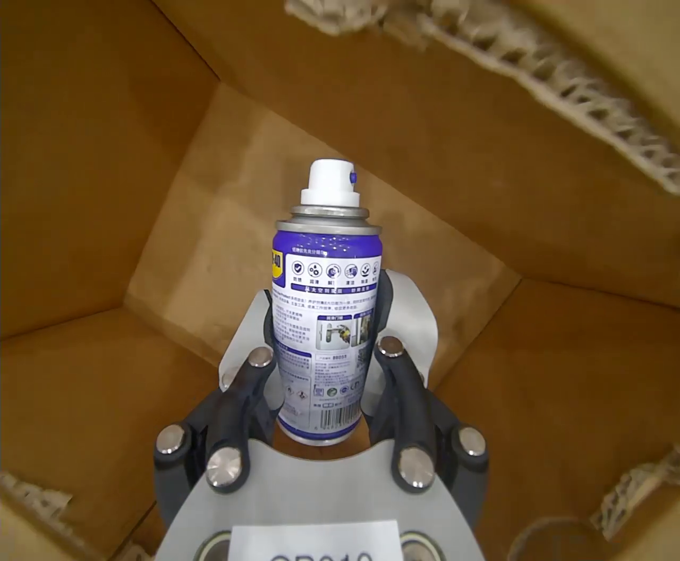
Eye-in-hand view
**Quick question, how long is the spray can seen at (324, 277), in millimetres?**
120 millimetres

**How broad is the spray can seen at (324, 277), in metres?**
0.04 metres

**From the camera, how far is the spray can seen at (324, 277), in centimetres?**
9 centimetres

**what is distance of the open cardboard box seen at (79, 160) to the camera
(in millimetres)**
141 millimetres

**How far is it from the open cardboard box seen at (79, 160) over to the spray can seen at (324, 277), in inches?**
7 inches

